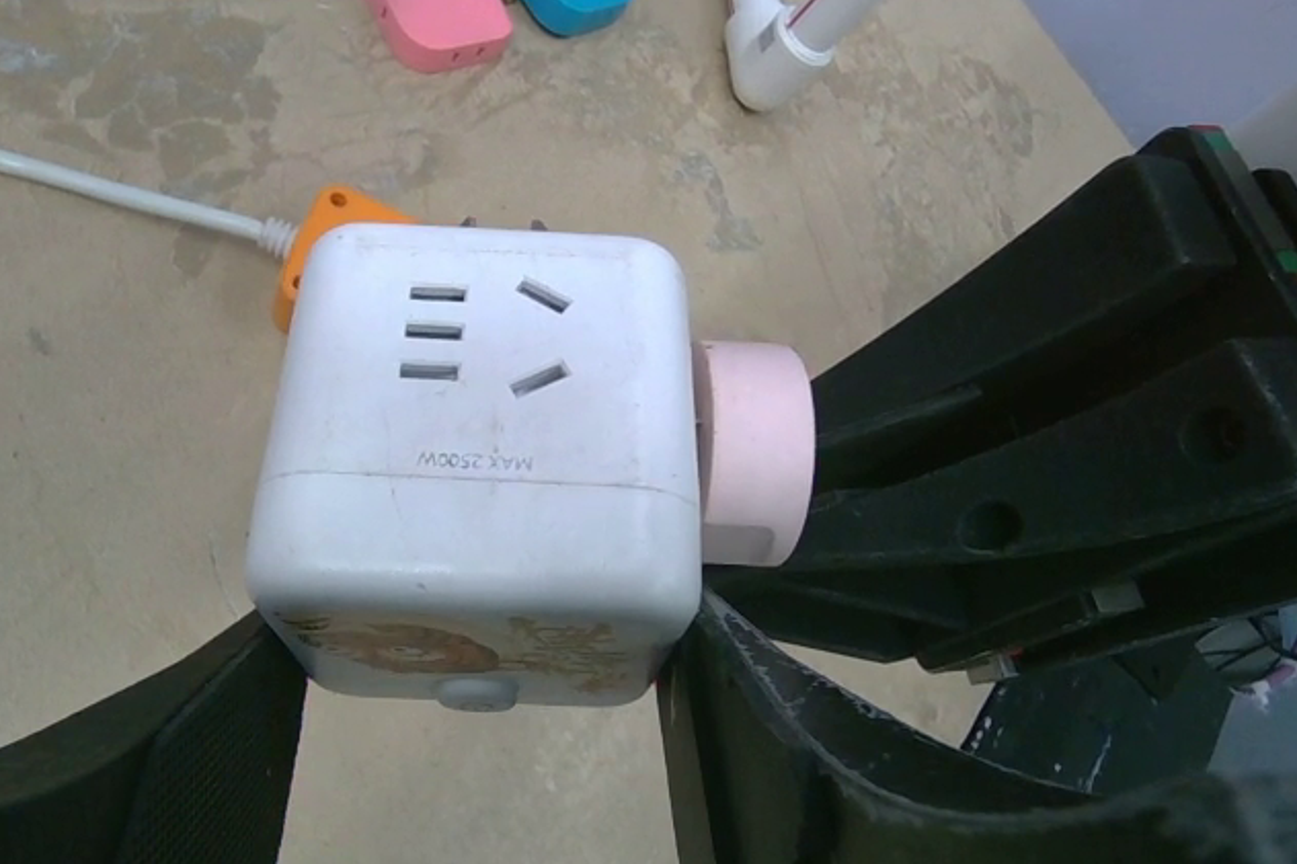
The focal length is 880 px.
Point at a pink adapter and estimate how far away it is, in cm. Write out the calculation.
Pixel: (446, 3)
Endpoints: (374, 13), (505, 13)
Size in pixels = 505 − 374 = 131 px
Physical size ≈ 5.7 cm
Depth = focal length × physical size ÷ size in pixels = 880 × 5.7 ÷ 131 = 38.3 cm
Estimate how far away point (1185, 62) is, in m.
0.597
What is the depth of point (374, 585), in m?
0.102
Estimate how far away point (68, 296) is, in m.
0.296
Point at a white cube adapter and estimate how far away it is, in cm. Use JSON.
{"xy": [477, 559], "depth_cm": 10.3}
